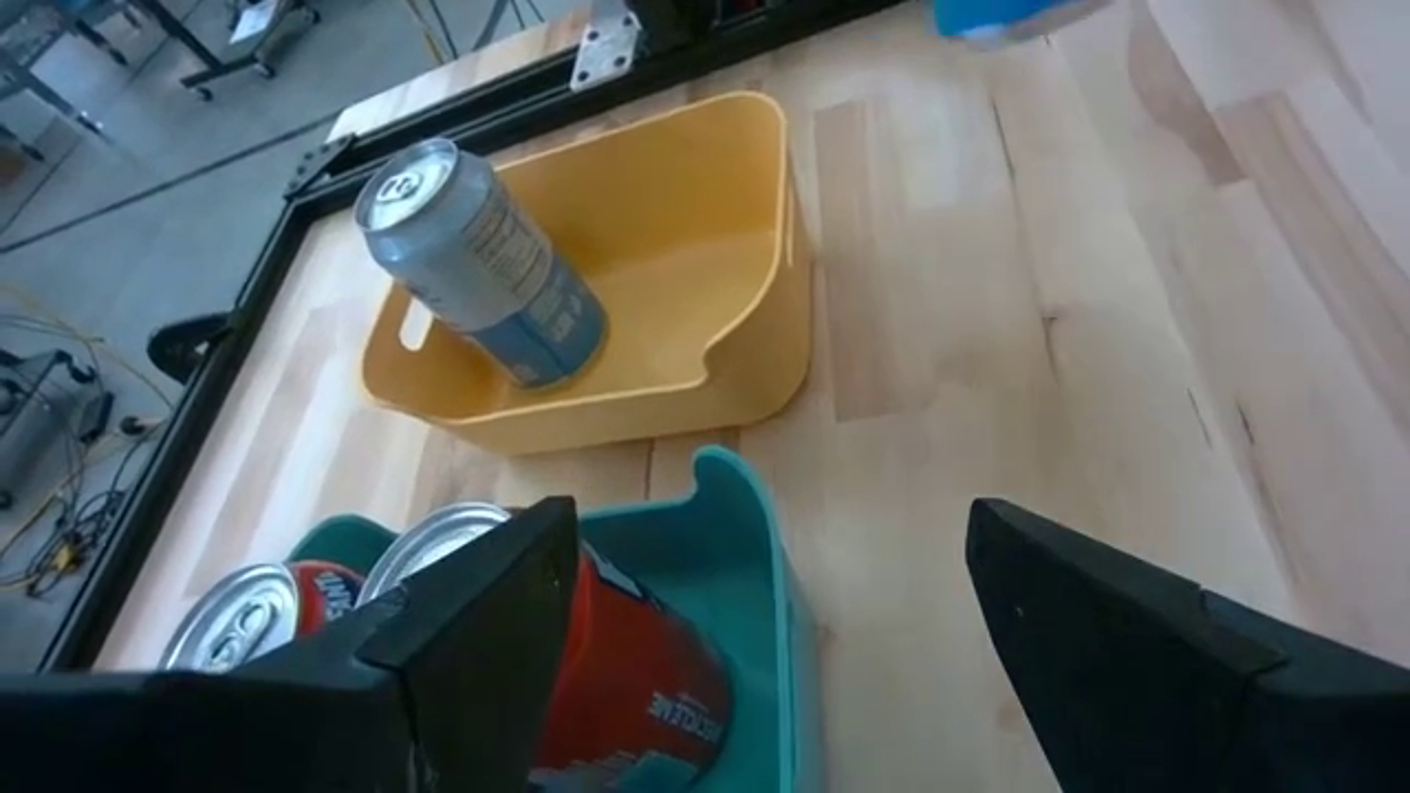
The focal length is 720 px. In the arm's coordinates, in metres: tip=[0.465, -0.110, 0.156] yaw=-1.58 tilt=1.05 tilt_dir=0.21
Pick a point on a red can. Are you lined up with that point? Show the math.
Red can: pixel (644, 703)
Where the gripper would land if it went straight down: (924, 749)
Error right in the picture ≈ -0.066 m
Error up in the picture ≈ 0.003 m
Picture right, in the arm's axes = (cos(yaw), sin(yaw)) = (cos(-1.58), sin(-1.58)) = (-0.009, -1.000)
Picture up, in the arm's axes = (-sin(yaw), cos(yaw)) = (1.000, -0.009)
Move = error right · picture right + error up · picture up = -0.066 · (-0.009, -1.000) + 0.003 · (1.000, -0.009) = (0.004, 0.066) m
New position = tip + move = (0.465, -0.110) + (0.004, 0.066) = (0.469, -0.044) m
Distance to move = √(0.004² + 0.066²) = 0.066 m
Lined up (within 0.02 m)? 0.066 ≥ 0.02, so no
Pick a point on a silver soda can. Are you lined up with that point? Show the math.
Silver soda can: pixel (457, 243)
Where the gripper would land if it went straight down: (924, 749)
Error right in the picture ≈ -0.143 m
Error up in the picture ≈ 0.183 m
Picture right, in the arm's axes = (cos(yaw), sin(yaw)) = (cos(-1.58), sin(-1.58)) = (-0.009, -1.000)
Picture up, in the arm's axes = (-sin(yaw), cos(yaw)) = (1.000, -0.009)
Move = error right · picture right + error up · picture up = -0.143 · (-0.009, -1.000) + 0.183 · (1.000, -0.009) = (0.184, 0.141) m
New position = tip + move = (0.465, -0.110) + (0.184, 0.141) = (0.649, 0.031) m
Distance to move = √(0.184² + 0.141²) = 0.232 m
Lined up (within 0.02 m)? 0.232 ≥ 0.02, so no
